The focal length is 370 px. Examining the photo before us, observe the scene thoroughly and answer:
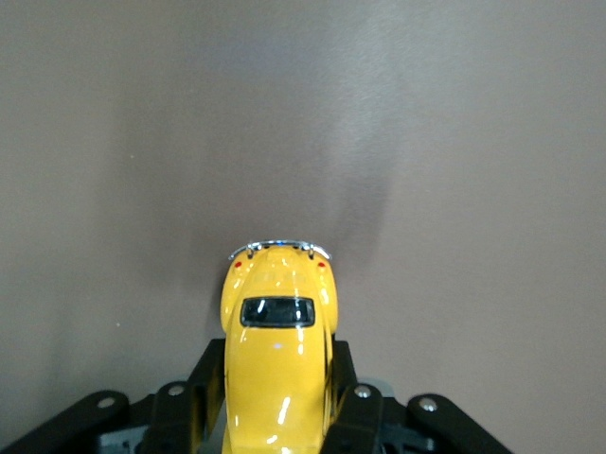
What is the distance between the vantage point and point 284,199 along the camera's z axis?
0.18 metres

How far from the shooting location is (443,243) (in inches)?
7.25

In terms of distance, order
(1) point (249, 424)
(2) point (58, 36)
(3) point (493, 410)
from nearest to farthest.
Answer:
(1) point (249, 424), (2) point (58, 36), (3) point (493, 410)

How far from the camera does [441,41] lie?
0.18 metres

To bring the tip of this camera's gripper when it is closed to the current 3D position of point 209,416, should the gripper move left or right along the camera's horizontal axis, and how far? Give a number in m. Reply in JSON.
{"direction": "left", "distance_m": 0.023}

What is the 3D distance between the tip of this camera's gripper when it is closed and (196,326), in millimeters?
46

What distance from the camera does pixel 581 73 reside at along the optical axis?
184mm

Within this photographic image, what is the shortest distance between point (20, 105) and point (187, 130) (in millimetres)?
75

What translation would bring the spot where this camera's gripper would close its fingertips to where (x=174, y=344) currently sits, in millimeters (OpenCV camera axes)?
(-53, -3, 13)

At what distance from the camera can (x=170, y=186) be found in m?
0.17

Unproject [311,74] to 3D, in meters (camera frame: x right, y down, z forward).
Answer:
(0.003, -0.074, 0.174)

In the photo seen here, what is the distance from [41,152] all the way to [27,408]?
0.12 metres

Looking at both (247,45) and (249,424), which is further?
(247,45)

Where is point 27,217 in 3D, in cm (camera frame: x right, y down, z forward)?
(-12.9, -0.5, 16.9)

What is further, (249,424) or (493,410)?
(493,410)

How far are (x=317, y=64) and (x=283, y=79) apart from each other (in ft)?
0.06

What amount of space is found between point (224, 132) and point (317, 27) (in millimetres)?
67

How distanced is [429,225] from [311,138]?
0.07 m

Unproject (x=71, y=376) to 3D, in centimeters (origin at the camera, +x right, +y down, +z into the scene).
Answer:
(-11.2, 7.1, 17.4)

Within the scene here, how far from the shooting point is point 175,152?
17.2cm

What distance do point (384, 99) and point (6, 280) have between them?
0.20 meters

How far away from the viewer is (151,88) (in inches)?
6.66

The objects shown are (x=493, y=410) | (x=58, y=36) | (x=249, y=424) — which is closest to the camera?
(x=249, y=424)

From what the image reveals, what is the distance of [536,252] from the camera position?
18.8 centimetres

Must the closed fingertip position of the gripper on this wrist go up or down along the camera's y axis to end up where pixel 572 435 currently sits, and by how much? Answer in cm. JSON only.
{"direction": "down", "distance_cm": 5.2}

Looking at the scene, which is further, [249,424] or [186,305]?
[186,305]

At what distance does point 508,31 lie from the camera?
7.09 inches
